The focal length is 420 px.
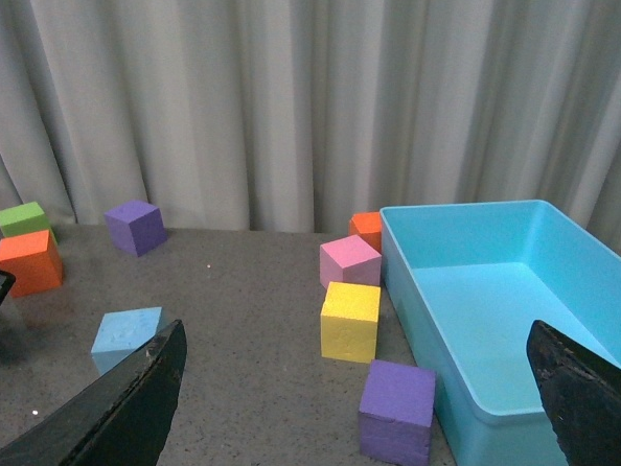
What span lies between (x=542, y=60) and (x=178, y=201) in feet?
1.959

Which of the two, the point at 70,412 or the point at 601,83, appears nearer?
the point at 70,412

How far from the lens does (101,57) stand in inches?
22.78

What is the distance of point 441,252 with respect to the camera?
1.959ft

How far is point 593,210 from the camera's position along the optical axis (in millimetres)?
692

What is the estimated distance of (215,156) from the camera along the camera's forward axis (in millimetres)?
644

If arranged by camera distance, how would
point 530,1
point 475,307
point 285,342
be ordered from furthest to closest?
point 530,1 → point 475,307 → point 285,342

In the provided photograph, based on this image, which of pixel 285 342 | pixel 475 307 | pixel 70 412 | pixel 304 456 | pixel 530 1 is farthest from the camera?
pixel 530 1

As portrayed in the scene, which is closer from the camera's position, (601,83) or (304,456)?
(304,456)

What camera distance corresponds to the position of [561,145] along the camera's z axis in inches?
25.24

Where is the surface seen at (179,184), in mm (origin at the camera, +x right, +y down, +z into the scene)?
(-218, -81, 694)

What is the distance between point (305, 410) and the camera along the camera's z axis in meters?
0.400

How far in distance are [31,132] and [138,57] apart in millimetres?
208

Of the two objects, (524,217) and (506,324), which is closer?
(506,324)

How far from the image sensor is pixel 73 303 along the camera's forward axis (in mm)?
546

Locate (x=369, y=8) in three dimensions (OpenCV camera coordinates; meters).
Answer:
(0.078, -0.295, 0.547)

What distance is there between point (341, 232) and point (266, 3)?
1.244ft

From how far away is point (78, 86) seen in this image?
58.7cm

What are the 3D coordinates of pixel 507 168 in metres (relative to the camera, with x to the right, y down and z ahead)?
(0.325, -0.106, 0.681)

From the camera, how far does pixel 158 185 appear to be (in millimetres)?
708

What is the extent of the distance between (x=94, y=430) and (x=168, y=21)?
1.964ft

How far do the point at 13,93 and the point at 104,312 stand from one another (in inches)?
14.09

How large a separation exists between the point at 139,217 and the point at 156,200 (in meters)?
0.102
